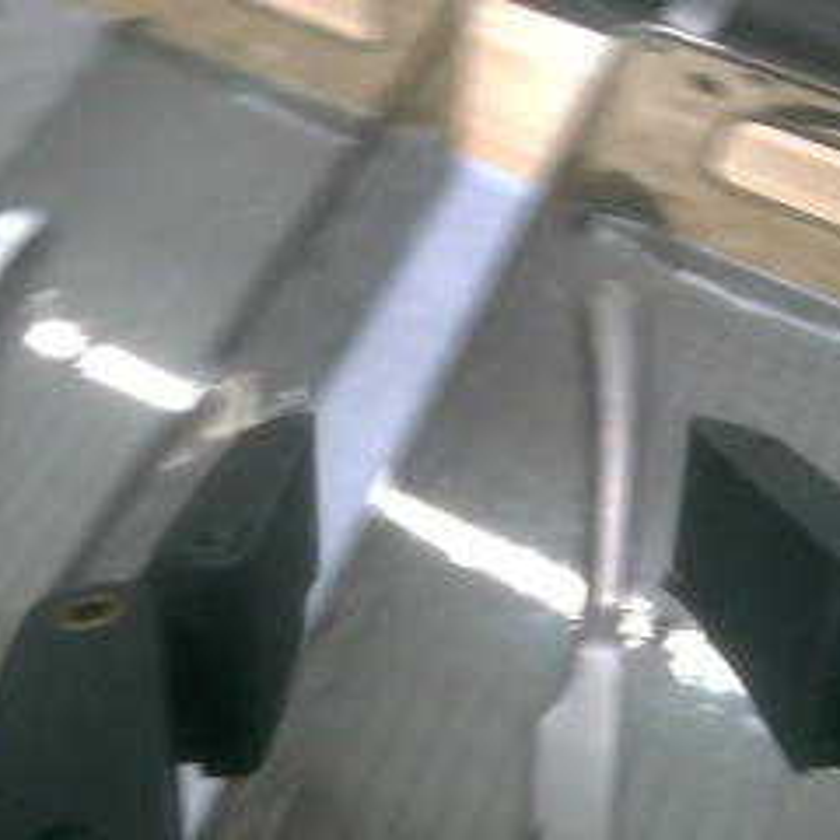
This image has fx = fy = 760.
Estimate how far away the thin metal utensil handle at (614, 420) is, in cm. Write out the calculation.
Physical size ≈ 10.5 cm
Endpoints: (614, 281), (614, 610)
Size in the image = 610 - 281 = 329 px
Distance = focal length * physical size / size in the image = 760 * 10.5 / 329 = 24.3 cm
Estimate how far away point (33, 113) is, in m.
0.278
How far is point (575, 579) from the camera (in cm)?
22.3
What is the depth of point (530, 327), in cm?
25.0
